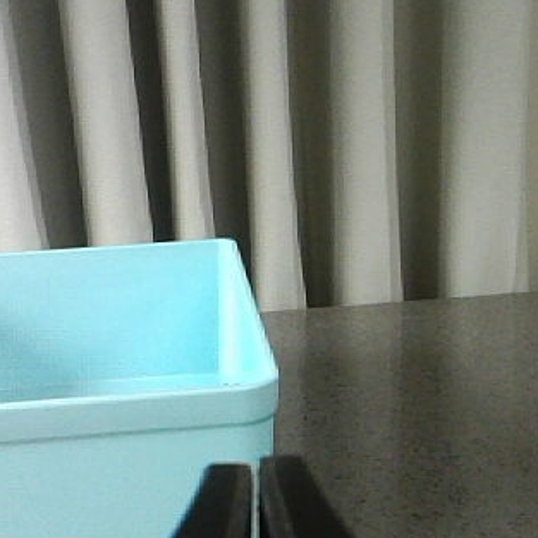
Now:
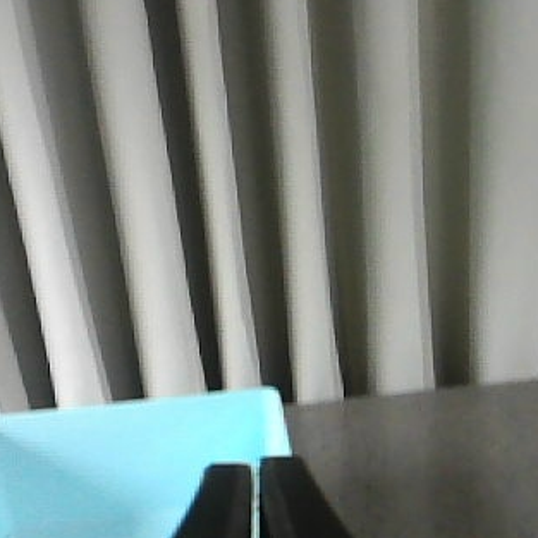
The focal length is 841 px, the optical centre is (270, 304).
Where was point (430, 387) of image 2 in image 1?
[398, 302]
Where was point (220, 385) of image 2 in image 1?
hidden
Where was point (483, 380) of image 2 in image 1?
[454, 298]
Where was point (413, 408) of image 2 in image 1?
[379, 315]
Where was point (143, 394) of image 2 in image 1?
hidden
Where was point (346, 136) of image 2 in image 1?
[317, 18]
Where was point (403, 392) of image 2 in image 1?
[369, 306]
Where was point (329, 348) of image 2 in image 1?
[292, 249]
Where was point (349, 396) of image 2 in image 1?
[313, 311]
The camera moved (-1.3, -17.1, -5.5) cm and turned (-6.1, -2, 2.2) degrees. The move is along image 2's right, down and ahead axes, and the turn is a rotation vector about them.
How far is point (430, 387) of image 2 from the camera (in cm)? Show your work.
Same point in image 1: (398, 302)
Lens distortion: small
With the camera's turn undone = (398, 302) rotated by (6.1, 2, -2.2) degrees = (427, 206)
Disparity in y = 206 − 387 = -181 px
Pixels from centre = 206 − 304 = -98 px
Depth = (focal length × move down − pixels from centre × move ahead) / disparity = (841 × (-17.1) − (-98) × (-5.5)) / (-181) = (-14381.1 − 539) / (-181) = -14920.1 / (-181) = 82.4 cm
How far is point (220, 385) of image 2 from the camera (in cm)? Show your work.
Same point in image 1: hidden, so can't triangulate
Depth ≈ 82.7 cm
